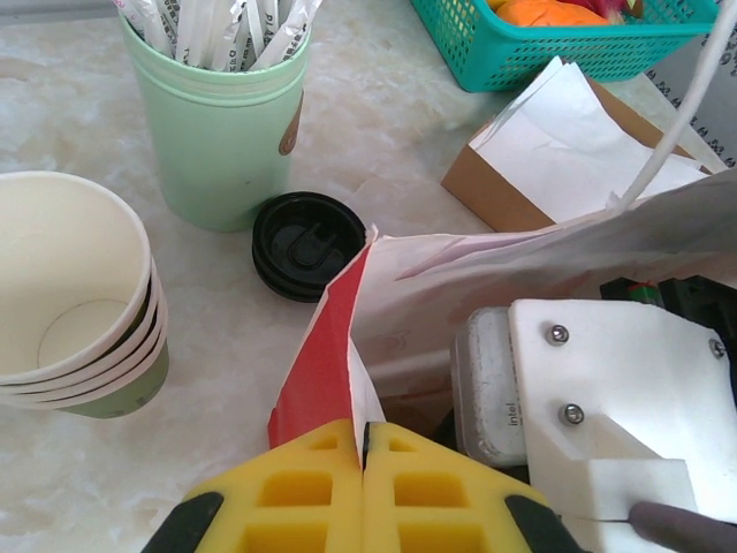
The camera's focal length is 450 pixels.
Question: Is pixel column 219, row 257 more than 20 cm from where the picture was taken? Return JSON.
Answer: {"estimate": true}

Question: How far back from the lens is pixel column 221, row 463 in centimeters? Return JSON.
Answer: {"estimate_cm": 29.5}

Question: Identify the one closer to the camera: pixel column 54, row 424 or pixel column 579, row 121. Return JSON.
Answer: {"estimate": "pixel column 54, row 424"}

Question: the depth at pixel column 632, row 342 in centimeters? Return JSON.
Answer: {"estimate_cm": 11.9}

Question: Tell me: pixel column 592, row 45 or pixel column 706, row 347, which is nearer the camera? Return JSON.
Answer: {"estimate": "pixel column 706, row 347"}

